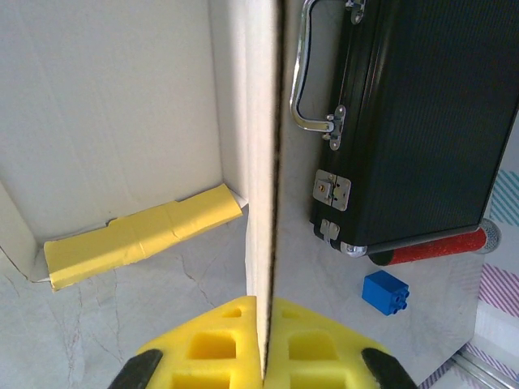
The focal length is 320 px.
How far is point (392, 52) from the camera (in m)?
0.21
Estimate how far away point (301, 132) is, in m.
0.27
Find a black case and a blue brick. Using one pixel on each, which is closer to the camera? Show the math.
Black case: pixel (426, 85), depth ~ 23.6 cm
Blue brick: pixel (384, 291), depth ~ 36.3 cm
Compare the depths: 23.6 < 36.3
Answer: black case
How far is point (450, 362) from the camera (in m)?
0.66
